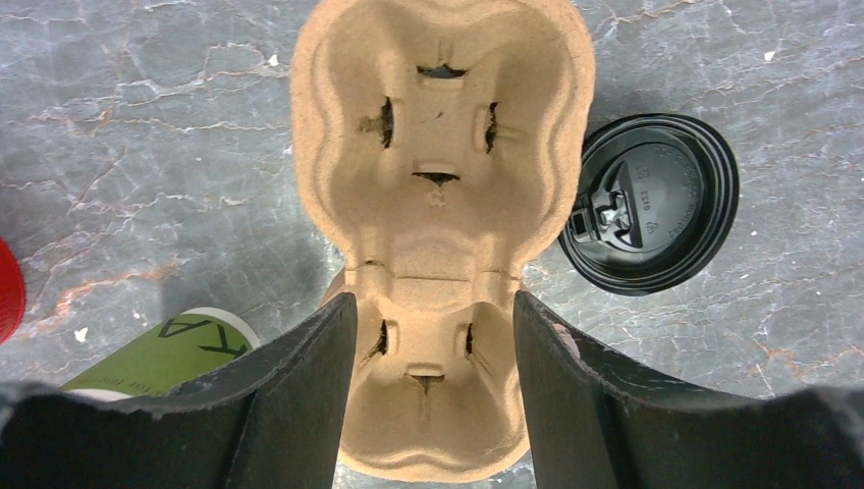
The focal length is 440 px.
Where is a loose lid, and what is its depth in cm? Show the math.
Pixel: (652, 204)
Opposite edges: (627, 294), (678, 115)
Size in the image = √((678 - 627)² + (294 - 115)²) = 186 px
True size ≈ 9.3 cm
Distance = focal length × true size / size in the image = 440 × 9.3 / 186 = 22.0 cm
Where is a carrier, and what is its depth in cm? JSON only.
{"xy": [438, 132], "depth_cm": 17.4}
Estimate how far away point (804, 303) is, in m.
0.271
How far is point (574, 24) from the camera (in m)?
0.123
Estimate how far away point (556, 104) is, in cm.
13.1
